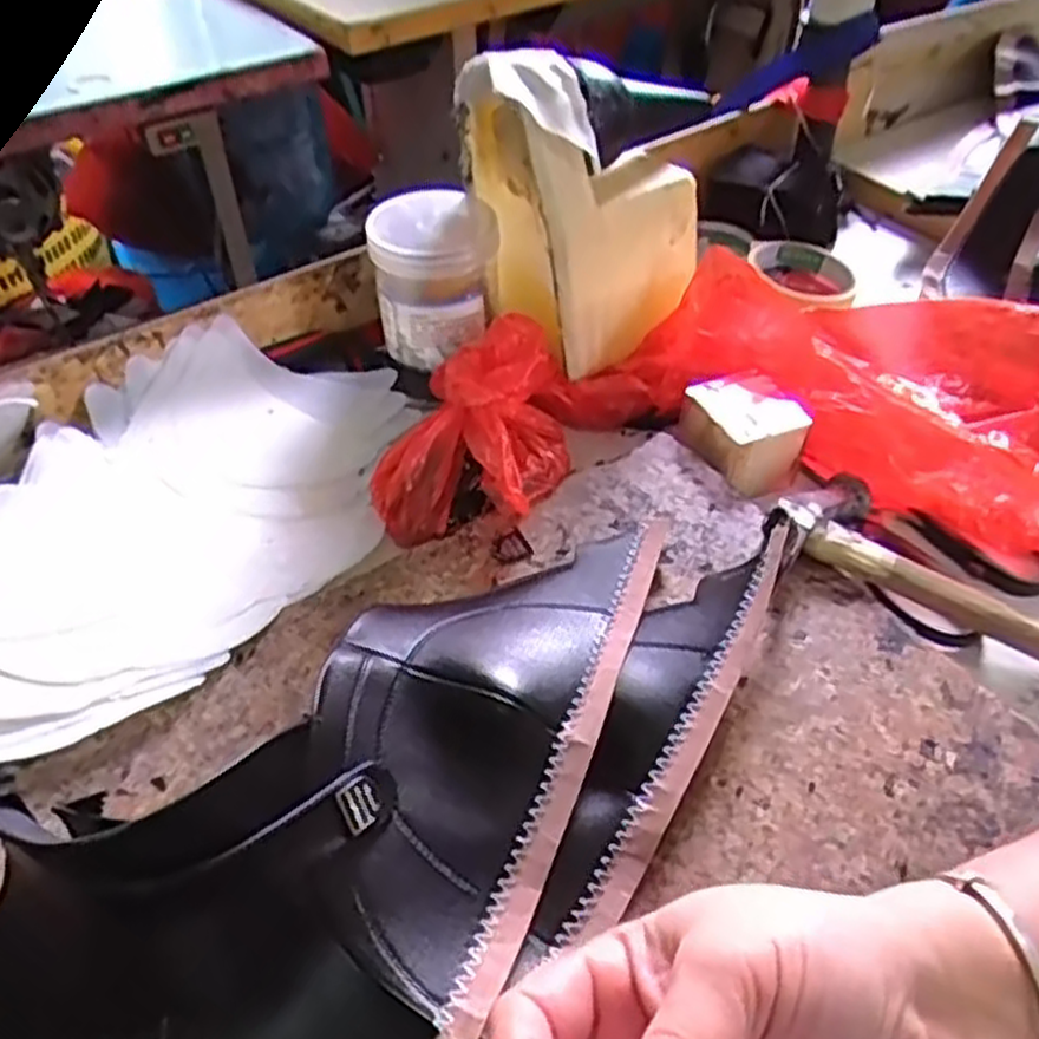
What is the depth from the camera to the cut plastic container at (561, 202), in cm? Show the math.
Opposite edges: (571, 63), (571, 379)
True size parallel to the image plane ~ 20.7 cm
Size in pixels = 379 - 63 = 316 px
Focal length ~ 910 px
Depth = focal length * true size / size in pixels = 910 * 20.7 / 316 = 59.6 cm
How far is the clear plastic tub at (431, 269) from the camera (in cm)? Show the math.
Opposite edges: (432, 188), (431, 372)
True size parallel to the image plane ~ 12.6 cm
Size in pixels = sqrt((432 - 431)**2 + (372 - 188)**2) = 184 px
Depth = focal length * true size / size in pixels = 910 * 12.6 / 184 = 62.3 cm
